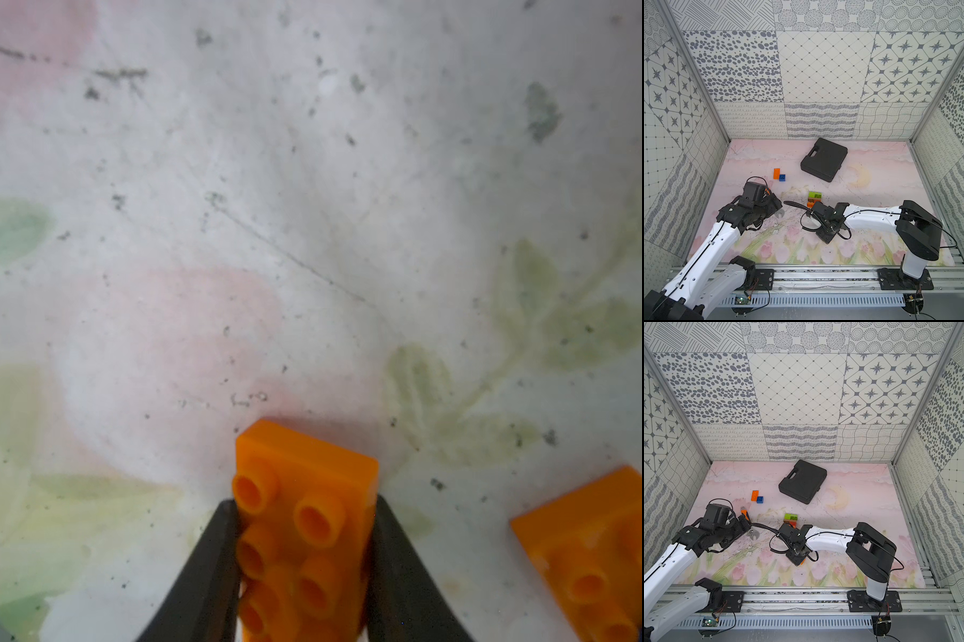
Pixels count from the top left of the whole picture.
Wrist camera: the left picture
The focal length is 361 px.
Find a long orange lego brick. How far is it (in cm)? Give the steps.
Location: (308, 488)
Edges: (242, 529), (367, 539)
Size in the image = sqrt((367 - 242)^2 + (539 - 529)^2) = 125 px
Physical size: about 2.9 cm
Distance = focal length * physical size / size in the image = 361 * 2.9 / 125 = 8.4 cm
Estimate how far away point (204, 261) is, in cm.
8.2
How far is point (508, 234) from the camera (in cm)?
7.5
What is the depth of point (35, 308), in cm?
8.8
